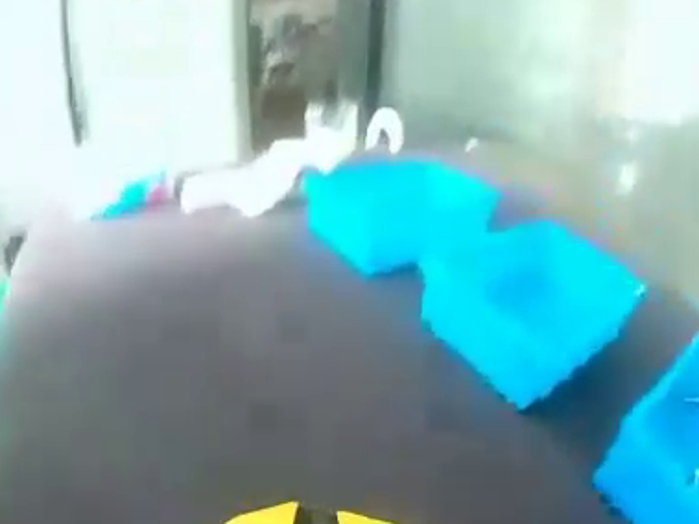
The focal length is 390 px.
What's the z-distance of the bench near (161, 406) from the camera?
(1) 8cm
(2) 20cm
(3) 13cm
(2) 20cm
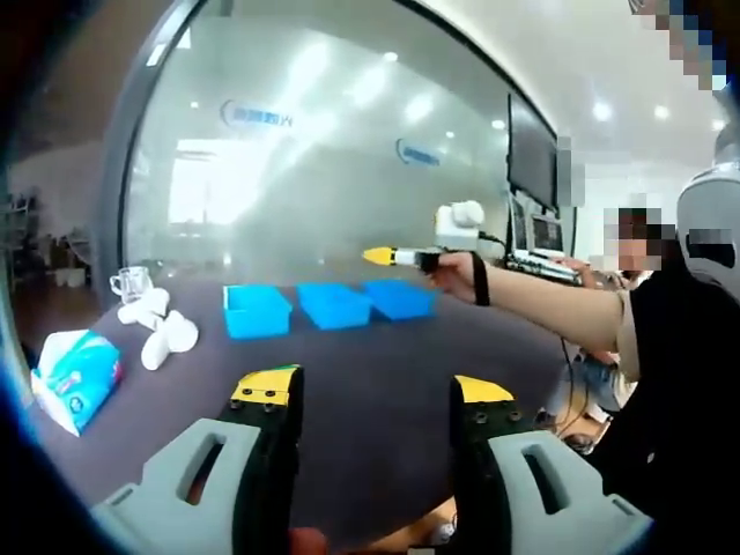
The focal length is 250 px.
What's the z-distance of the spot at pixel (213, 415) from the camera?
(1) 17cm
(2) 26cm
(1) 17cm
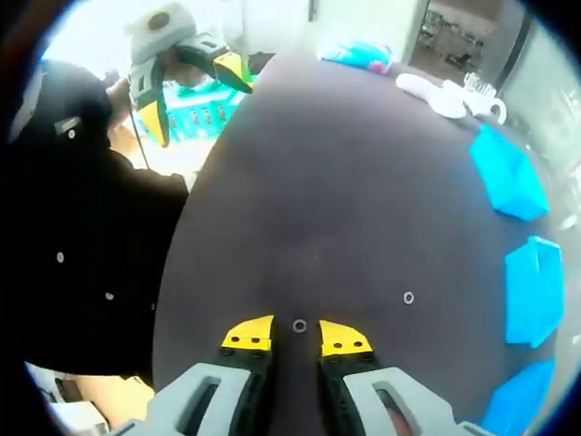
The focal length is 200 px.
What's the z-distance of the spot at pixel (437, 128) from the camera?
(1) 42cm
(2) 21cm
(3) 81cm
(2) 21cm
